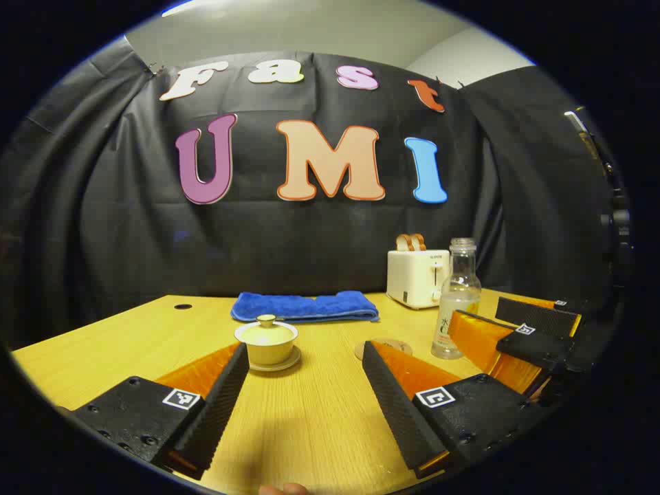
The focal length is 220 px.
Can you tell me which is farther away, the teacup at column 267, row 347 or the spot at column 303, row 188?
The spot at column 303, row 188
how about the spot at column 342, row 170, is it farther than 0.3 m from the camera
Yes
